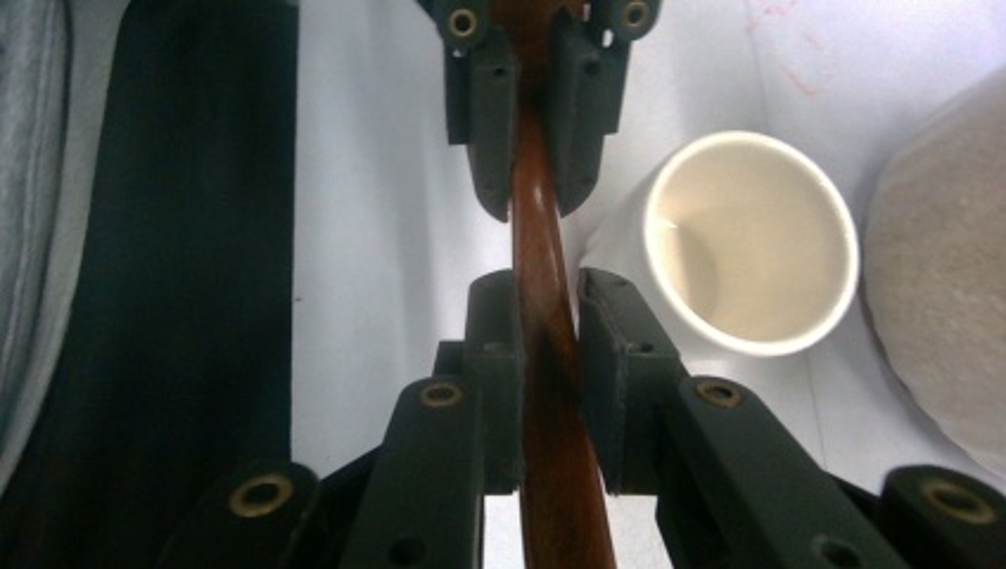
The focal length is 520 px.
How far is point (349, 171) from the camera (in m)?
0.198
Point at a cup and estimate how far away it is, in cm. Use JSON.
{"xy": [727, 238], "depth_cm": 18.6}
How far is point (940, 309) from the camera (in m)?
0.167
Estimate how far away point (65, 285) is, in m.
0.227
